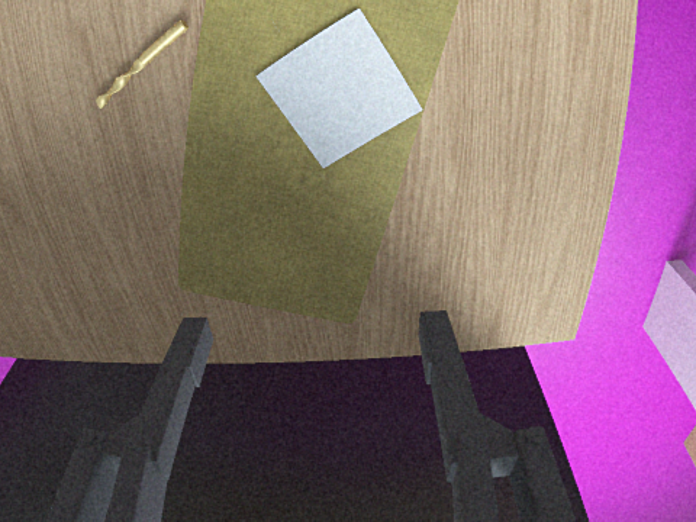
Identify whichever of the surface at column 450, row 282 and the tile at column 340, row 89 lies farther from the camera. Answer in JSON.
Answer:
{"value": "surface at column 450, row 282"}
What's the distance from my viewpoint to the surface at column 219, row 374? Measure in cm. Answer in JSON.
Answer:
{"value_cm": 79.5}
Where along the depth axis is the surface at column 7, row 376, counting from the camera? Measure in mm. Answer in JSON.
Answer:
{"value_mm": 796}
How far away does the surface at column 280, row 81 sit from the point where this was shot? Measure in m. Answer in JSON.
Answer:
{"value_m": 0.373}
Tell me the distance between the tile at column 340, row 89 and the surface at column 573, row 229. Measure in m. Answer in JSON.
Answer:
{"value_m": 0.294}
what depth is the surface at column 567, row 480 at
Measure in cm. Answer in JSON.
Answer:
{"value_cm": 54.7}
